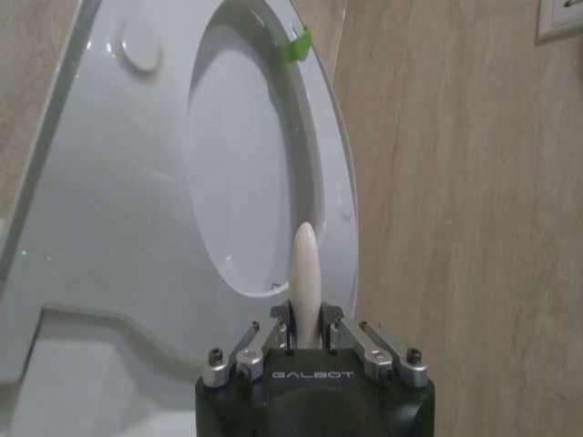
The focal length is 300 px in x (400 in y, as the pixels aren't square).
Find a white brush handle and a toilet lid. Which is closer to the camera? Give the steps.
White brush handle: at (304, 269), depth ≈ 18.7 cm
Toilet lid: at (217, 150), depth ≈ 37.3 cm
Comparison: 18.7 < 37.3
Answer: white brush handle
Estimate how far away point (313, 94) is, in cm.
45.1
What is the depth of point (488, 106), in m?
0.67
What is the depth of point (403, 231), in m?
0.72
